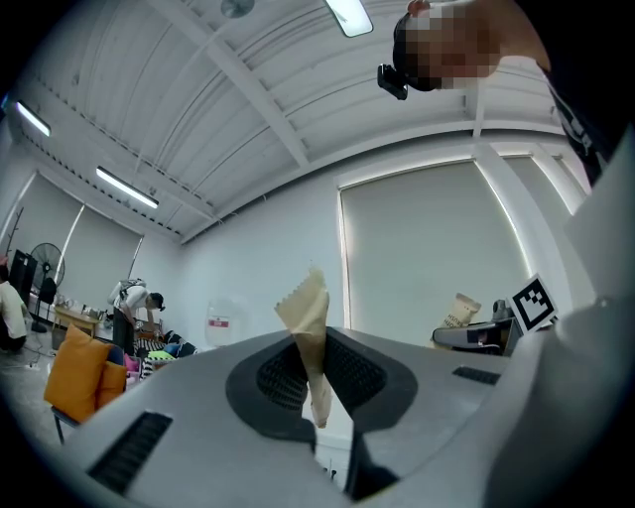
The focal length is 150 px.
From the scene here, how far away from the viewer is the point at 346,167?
1.547 metres

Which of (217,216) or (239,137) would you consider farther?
(217,216)

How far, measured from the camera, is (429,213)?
1115 millimetres

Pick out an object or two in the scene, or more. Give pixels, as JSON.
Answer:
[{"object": "tan paper-wrapped toothbrush", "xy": [306, 316]}]

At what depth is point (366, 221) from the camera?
1370 mm

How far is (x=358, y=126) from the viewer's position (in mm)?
1276

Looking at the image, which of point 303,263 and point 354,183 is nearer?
point 303,263

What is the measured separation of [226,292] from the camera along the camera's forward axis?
1.671 meters

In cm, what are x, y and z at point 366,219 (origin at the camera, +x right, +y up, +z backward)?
(47.9, 34.5, -137.7)

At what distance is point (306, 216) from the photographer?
1.519 metres

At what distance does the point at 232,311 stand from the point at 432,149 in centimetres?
267.1

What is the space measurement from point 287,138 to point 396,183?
3.975 feet

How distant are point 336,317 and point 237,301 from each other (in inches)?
45.32

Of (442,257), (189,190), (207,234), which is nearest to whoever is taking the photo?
(442,257)

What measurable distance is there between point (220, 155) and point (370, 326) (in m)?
2.490

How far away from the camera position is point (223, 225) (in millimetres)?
2442

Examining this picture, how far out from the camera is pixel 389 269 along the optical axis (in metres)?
1.114

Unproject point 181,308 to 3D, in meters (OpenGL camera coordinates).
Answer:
(-2.676, -1.039, -2.264)
